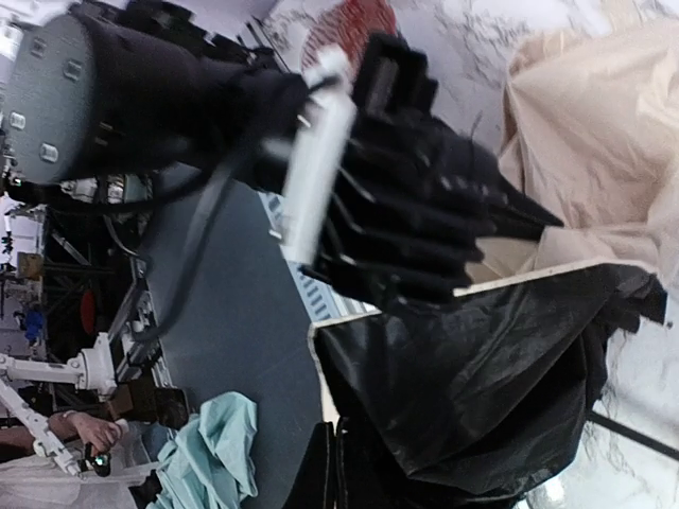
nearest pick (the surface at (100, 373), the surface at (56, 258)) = surface at (100, 373)
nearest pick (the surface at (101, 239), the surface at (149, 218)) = surface at (149, 218)
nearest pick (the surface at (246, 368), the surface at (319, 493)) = surface at (319, 493)
